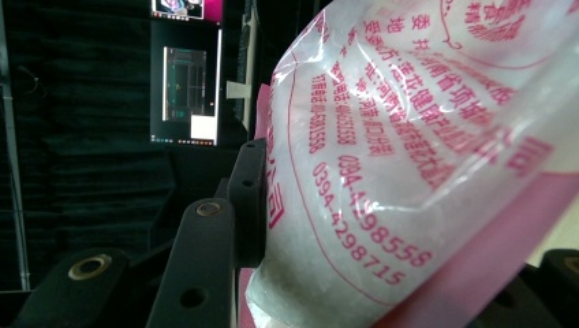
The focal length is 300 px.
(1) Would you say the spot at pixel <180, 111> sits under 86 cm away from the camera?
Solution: no
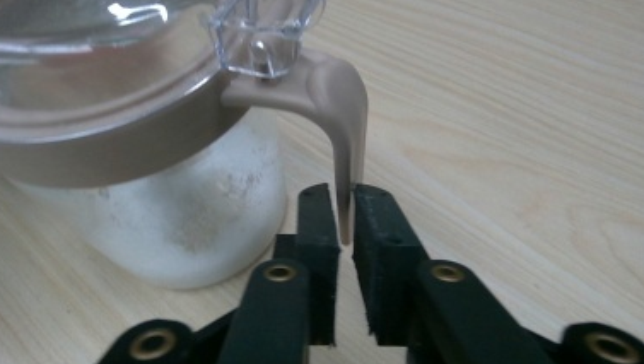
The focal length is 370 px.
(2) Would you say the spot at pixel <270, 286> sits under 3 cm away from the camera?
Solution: no
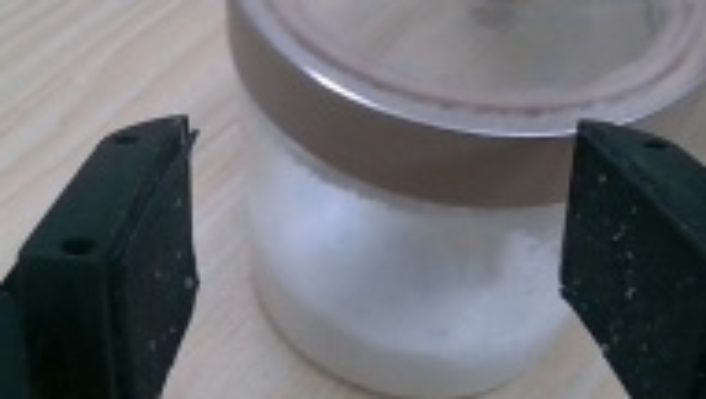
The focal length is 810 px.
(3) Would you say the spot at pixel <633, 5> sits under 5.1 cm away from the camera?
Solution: no
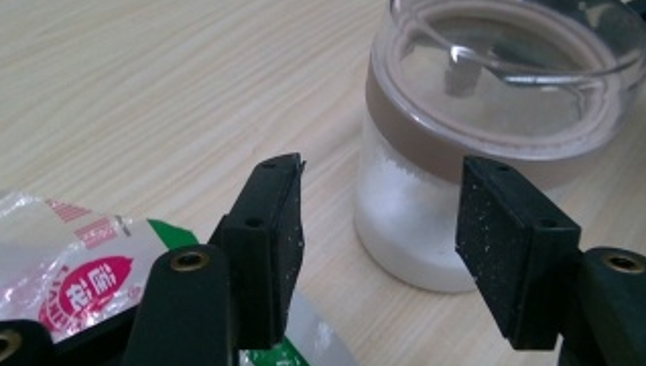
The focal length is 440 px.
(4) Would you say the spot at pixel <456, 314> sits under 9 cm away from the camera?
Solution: no
